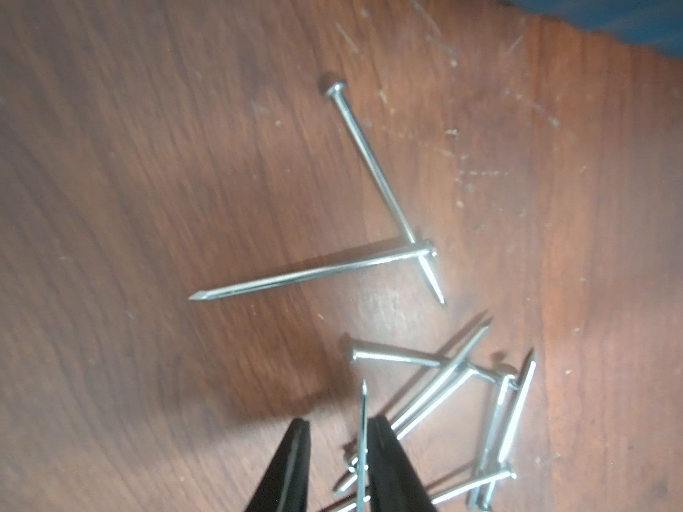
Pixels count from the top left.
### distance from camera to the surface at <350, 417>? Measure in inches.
It's about 4.3in away.

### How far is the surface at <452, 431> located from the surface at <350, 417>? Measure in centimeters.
Around 4.6cm.

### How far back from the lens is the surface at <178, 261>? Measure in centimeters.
I'd say 8.6cm.

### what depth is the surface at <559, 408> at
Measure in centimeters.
That's 12.6cm.

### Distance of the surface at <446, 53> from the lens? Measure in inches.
Maybe 3.3in.

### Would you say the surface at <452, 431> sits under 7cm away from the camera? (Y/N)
N

